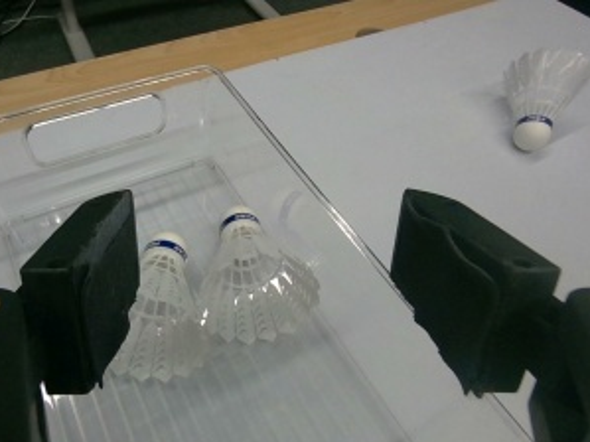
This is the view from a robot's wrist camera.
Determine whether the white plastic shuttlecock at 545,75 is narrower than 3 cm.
no
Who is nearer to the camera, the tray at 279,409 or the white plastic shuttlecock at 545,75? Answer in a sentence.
In the comparison between the tray at 279,409 and the white plastic shuttlecock at 545,75, the closer to the camera is the tray.
